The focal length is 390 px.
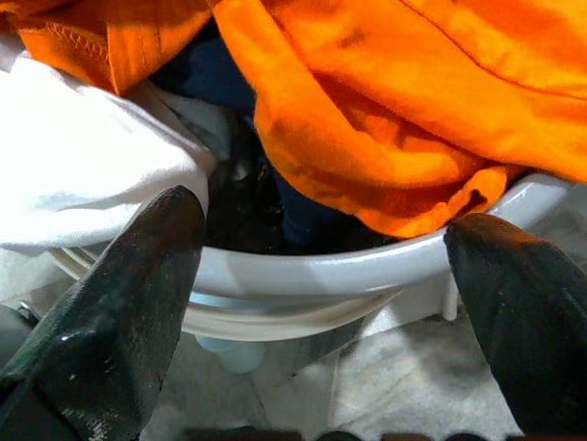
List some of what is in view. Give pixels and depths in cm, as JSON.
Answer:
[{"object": "orange cloth", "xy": [392, 92], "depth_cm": 12.5}]

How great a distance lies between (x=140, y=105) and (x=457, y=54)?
4.89 inches

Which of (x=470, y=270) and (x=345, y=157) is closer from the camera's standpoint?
(x=470, y=270)

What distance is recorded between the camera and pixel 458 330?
664 millimetres

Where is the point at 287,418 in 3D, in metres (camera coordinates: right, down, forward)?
(-0.010, 0.315, 0.631)

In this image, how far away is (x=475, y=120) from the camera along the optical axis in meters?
0.132

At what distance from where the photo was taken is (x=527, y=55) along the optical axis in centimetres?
14.9

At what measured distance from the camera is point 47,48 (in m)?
0.142

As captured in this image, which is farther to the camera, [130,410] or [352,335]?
[352,335]

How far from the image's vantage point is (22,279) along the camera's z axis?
2.364 ft

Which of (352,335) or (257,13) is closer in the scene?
(257,13)

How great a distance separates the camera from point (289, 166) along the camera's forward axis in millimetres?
134

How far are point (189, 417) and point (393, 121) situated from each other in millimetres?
649

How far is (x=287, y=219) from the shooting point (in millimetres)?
192

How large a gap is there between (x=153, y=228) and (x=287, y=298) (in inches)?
2.73

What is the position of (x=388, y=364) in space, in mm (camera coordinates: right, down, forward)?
(155, 236, 649)

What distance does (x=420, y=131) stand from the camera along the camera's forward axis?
13.6 cm

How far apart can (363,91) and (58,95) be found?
0.101 meters
